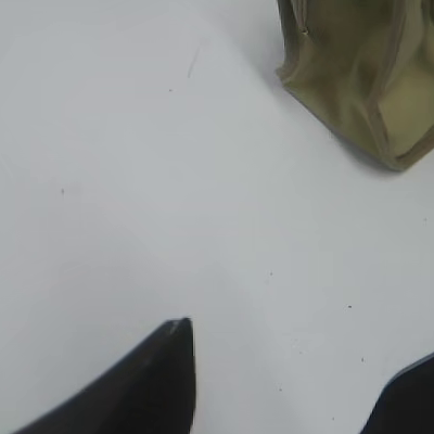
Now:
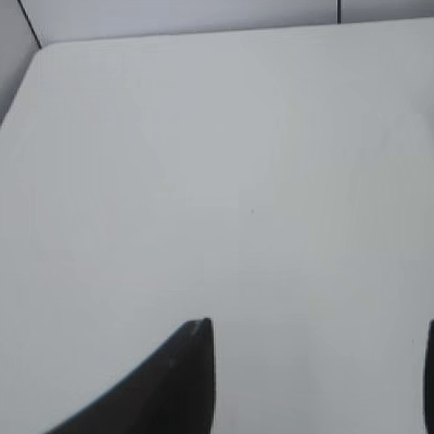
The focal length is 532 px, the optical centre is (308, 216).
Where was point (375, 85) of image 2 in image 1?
[158, 2]
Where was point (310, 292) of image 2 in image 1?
[153, 252]
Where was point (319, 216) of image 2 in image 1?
[139, 167]
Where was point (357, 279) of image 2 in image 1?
[199, 223]
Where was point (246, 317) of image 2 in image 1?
[90, 302]
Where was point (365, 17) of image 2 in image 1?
out of view
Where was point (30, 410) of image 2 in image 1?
out of view
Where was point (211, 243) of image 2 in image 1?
[20, 234]
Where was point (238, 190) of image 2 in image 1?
[34, 163]
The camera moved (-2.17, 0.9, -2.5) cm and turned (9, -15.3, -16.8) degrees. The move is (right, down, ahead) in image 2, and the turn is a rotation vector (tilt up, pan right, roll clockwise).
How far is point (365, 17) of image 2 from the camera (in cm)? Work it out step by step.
Match in image 1: out of view, so can't triangulate
Depth ≈ 72.4 cm
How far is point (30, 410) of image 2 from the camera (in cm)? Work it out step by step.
Match in image 1: out of view, so can't triangulate
Depth ≈ 37.2 cm
